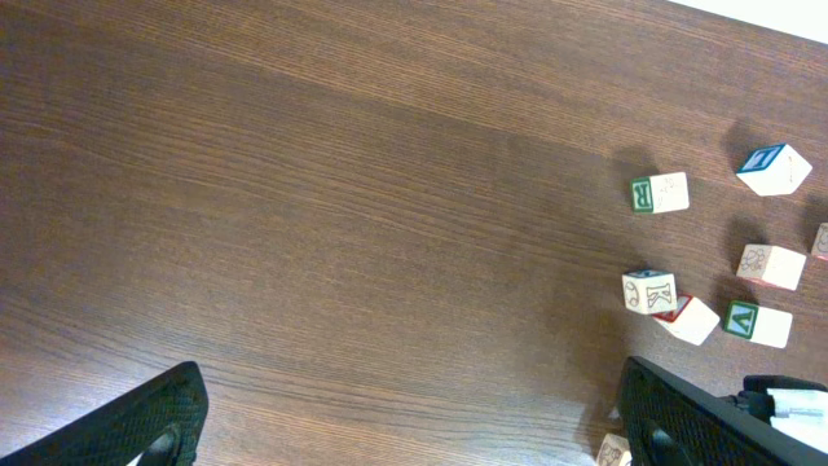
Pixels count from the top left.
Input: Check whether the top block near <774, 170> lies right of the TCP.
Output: Yes
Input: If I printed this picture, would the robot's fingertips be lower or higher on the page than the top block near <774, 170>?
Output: In the picture, the robot's fingertips appear lower than the top block near <774, 170>.
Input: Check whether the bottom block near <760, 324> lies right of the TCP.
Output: Yes
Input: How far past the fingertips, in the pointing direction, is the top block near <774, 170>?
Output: 26.4cm or so.
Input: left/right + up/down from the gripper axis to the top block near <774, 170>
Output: It's 29.9cm to the right and 3.2cm down.
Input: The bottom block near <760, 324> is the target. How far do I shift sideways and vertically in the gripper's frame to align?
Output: You'd move 29.1cm to the right and 15.0cm down.
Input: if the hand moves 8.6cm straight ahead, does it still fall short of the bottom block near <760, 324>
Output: Yes
